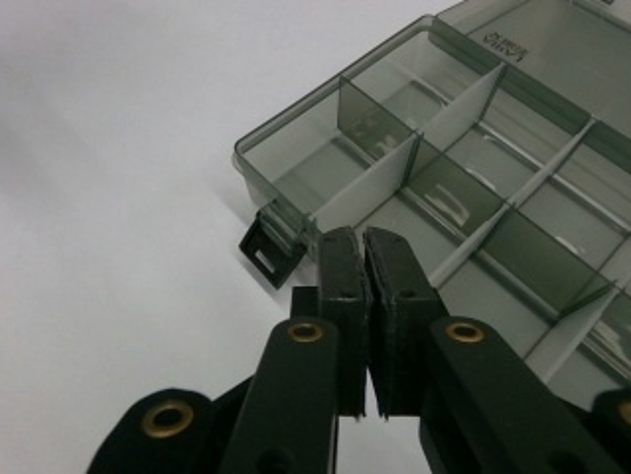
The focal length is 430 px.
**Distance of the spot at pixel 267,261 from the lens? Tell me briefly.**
Its depth is about 18.8 centimetres.

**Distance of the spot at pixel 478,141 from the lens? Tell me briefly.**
Its depth is about 23.1 centimetres.

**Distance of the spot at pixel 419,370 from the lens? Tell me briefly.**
Its depth is about 7.6 centimetres.

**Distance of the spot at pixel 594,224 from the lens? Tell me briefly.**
Its depth is about 20.8 centimetres.

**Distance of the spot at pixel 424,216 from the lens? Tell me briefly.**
Its depth is about 21.1 centimetres.

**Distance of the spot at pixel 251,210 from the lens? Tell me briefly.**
Its depth is about 21.5 centimetres.

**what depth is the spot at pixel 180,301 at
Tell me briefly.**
Around 19.4 centimetres.

